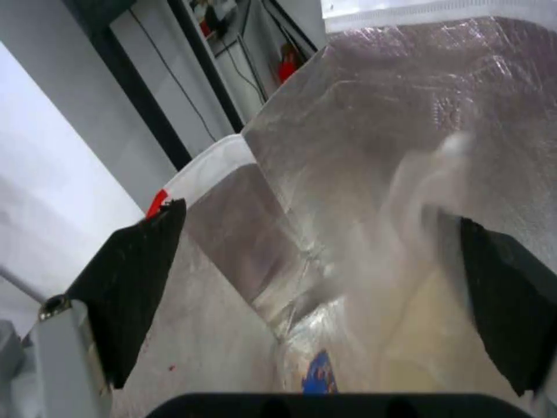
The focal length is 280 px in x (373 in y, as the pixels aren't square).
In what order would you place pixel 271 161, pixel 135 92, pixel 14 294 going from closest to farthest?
pixel 271 161 → pixel 135 92 → pixel 14 294

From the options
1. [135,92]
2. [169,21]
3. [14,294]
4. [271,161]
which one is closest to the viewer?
[271,161]

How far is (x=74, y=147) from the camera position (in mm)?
676

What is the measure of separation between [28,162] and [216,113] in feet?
2.511

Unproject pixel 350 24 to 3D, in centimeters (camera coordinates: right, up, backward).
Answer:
(5.4, 10.5, -21.6)

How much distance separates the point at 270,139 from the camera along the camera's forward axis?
0.888 ft

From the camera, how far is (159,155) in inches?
35.72

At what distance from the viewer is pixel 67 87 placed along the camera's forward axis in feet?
2.178

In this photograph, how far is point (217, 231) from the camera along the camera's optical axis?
29.0cm

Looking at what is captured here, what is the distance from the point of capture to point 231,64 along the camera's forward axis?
1.723 meters

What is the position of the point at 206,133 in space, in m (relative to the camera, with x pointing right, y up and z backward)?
(-0.314, 0.240, -1.218)

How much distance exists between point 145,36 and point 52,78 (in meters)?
0.410

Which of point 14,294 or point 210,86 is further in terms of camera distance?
point 210,86

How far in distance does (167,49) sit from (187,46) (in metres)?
0.158

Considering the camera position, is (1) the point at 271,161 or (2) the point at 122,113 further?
(2) the point at 122,113

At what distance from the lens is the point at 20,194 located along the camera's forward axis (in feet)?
2.455

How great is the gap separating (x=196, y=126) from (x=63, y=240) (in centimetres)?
55.0

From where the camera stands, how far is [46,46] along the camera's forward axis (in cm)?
63.8

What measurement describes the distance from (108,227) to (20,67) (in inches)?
13.59

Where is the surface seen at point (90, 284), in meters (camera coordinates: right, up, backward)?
(-0.051, -0.016, -0.075)

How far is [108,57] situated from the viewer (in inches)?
26.35

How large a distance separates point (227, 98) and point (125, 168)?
2.317 feet

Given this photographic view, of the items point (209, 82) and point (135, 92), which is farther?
point (209, 82)
